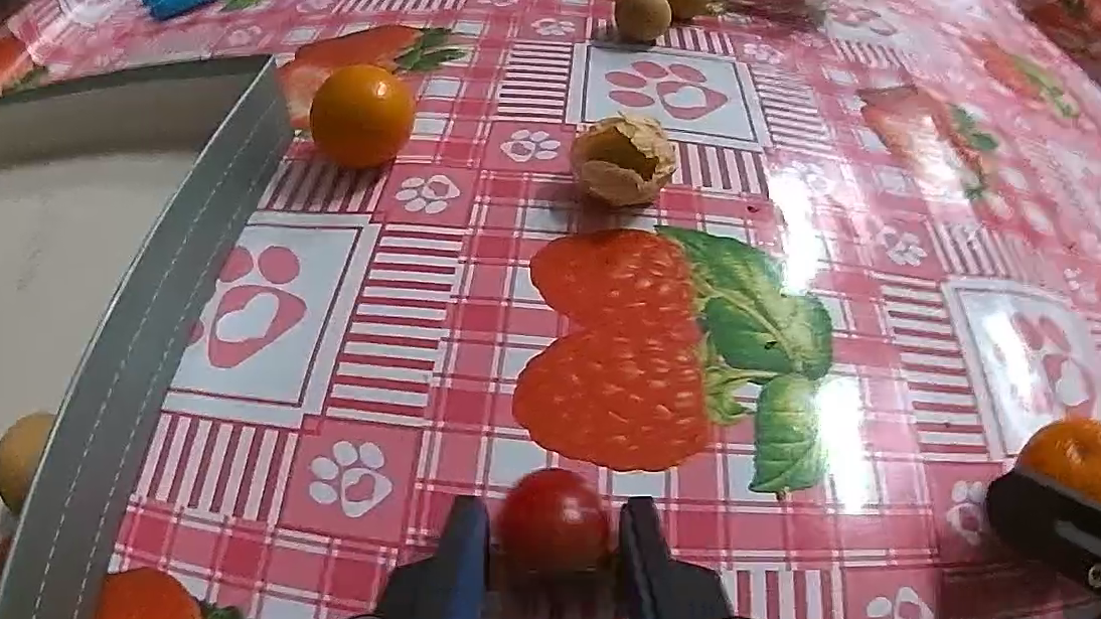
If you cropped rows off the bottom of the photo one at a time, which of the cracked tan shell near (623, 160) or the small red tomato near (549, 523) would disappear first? the small red tomato
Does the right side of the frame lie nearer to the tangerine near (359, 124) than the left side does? no
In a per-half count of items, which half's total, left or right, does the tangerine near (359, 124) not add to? right
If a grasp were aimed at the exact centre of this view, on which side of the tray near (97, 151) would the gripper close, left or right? right
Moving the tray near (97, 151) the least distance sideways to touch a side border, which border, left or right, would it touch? left
